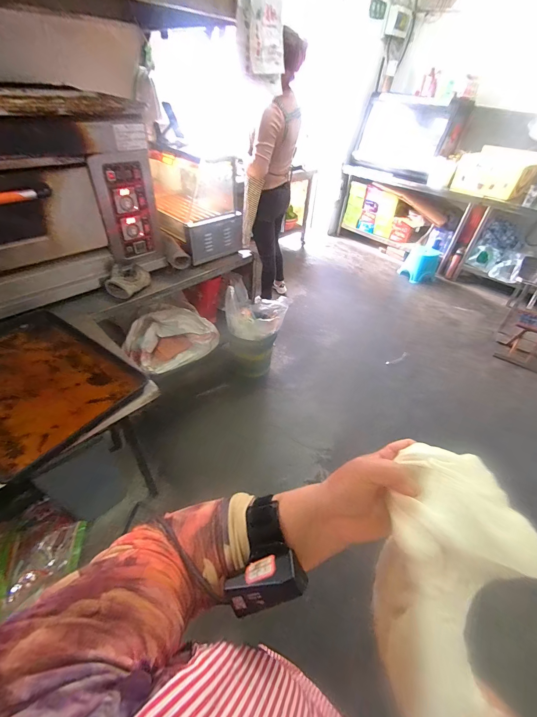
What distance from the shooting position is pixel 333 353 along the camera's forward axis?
225.9cm

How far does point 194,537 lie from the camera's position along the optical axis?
30.6 centimetres

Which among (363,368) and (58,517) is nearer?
(58,517)

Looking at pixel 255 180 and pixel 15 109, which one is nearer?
pixel 15 109

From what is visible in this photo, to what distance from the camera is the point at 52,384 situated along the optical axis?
2.976ft

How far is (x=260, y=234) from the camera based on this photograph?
2.186m

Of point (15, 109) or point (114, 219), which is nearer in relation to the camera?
point (15, 109)

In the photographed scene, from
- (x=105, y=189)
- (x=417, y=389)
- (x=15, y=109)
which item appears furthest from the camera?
(x=417, y=389)

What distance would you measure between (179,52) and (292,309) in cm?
175.3

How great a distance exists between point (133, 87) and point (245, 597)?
8.536ft

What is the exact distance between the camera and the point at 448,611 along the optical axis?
0.299 metres

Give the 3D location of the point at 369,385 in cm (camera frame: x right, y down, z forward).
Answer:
(68.8, 18.6, 205.2)

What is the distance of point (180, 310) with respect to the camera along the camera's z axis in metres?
1.816

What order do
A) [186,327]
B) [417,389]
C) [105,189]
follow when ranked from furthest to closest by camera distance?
[417,389]
[186,327]
[105,189]

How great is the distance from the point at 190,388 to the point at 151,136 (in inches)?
63.47

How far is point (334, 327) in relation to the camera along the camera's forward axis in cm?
247.1

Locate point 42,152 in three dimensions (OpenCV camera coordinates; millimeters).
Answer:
(-774, -705, 1033)

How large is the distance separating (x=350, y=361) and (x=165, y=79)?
6.928 ft

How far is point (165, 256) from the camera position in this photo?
151.7cm

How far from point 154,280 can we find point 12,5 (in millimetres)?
1352

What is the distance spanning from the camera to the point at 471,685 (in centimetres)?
29.3

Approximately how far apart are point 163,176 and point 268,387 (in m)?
1.406

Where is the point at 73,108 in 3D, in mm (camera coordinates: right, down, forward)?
(-662, -848, 1026)
